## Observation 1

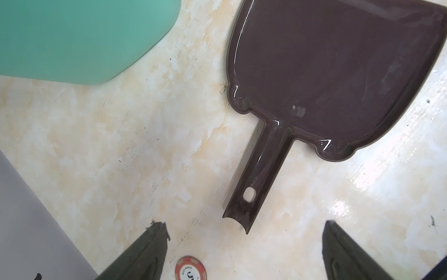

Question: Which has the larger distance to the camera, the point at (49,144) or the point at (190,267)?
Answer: As for the point at (49,144) and the point at (190,267), the farther away is the point at (49,144).

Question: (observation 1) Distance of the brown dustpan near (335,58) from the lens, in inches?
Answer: Measured from the camera, the brown dustpan near (335,58) is 6.4 inches away.

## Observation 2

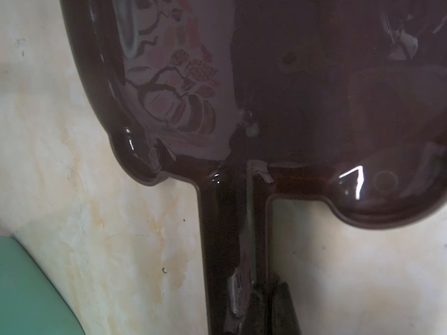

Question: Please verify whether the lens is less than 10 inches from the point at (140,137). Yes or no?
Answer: Yes.

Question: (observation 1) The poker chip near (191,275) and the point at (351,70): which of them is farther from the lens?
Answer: In terms of distance to the camera, between the poker chip near (191,275) and the point at (351,70) the larger belongs to the poker chip near (191,275).

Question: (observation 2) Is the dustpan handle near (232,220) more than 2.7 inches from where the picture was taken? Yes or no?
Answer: Yes.

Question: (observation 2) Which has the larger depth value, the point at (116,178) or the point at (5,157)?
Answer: Checking the point at (116,178) against the point at (5,157), the farther from the camera turns out to be the point at (5,157).

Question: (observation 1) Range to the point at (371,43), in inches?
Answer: The point at (371,43) is at a depth of 6.0 inches.

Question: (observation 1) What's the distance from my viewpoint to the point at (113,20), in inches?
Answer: The camera depth at the point at (113,20) is 6.7 inches.

